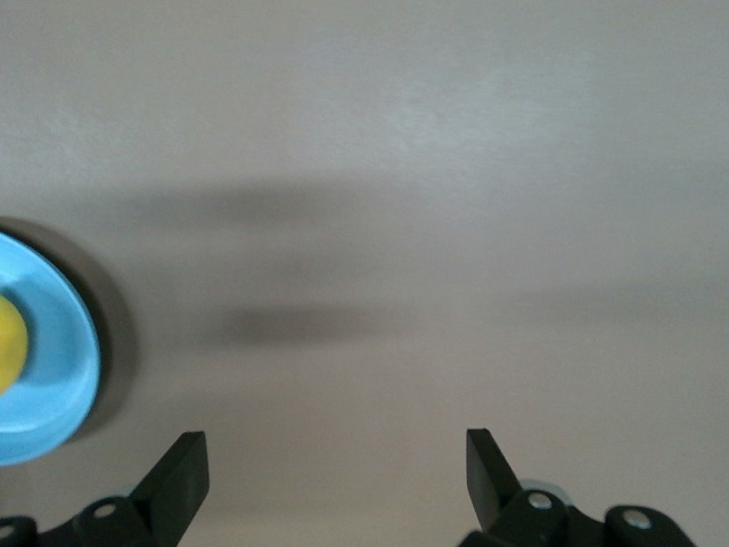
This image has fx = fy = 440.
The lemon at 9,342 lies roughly 30 centimeters from the fingertips.
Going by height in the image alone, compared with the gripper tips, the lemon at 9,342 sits higher.
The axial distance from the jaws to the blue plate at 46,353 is 19 centimeters.
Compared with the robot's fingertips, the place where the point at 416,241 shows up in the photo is higher.
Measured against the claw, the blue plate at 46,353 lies left.
